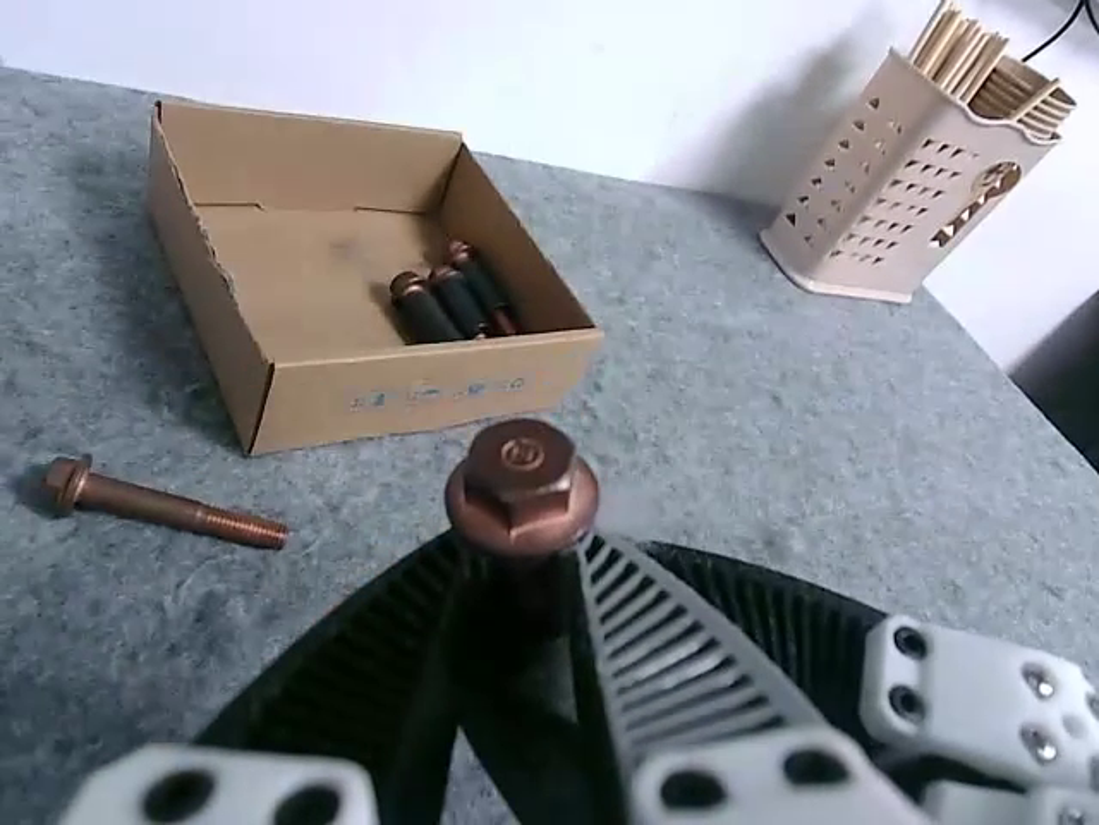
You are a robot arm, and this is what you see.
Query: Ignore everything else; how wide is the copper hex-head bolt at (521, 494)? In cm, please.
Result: Around 2.2 cm across.
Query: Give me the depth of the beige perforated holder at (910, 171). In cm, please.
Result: 54.0 cm or so.
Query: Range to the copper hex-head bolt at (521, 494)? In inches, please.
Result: I'd estimate 4.2 in.
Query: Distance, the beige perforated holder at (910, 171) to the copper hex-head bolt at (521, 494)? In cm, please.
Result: I'd say 53.3 cm.
